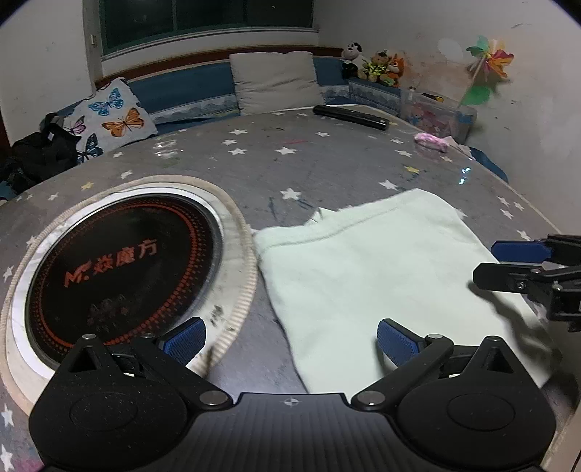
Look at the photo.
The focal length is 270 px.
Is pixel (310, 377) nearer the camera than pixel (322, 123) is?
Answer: yes
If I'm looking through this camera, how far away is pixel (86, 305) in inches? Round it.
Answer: 7
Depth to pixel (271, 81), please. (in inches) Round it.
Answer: 60
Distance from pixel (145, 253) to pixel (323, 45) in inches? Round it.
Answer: 114
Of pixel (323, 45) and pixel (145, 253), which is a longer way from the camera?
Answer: pixel (323, 45)
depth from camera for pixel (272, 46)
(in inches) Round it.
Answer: 76
